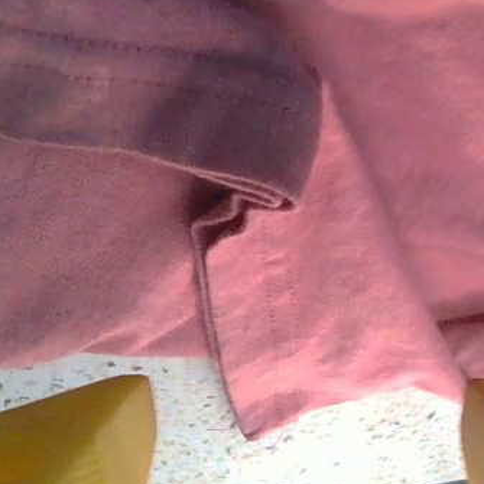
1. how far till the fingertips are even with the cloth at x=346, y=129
Approx. 0.068 meters.
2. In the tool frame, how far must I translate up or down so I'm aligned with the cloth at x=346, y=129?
Up 0.024 meters.
